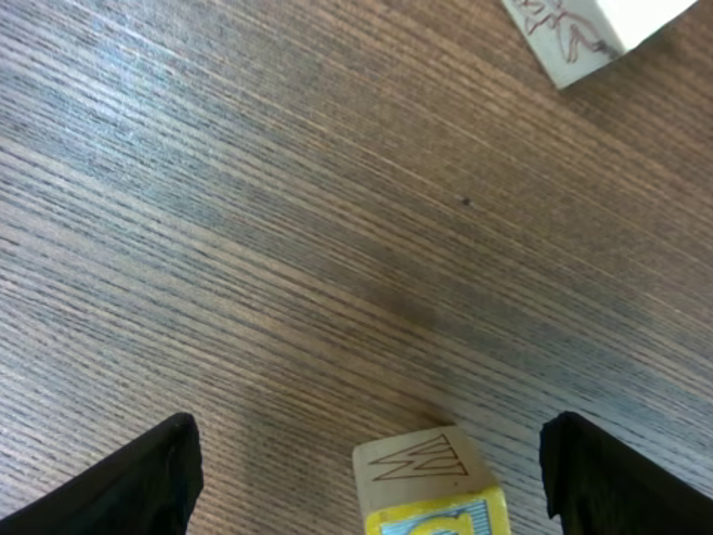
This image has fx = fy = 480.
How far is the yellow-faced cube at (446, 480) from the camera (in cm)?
10.8
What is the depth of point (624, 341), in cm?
13.4
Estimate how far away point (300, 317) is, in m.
0.123
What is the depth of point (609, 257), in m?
0.132
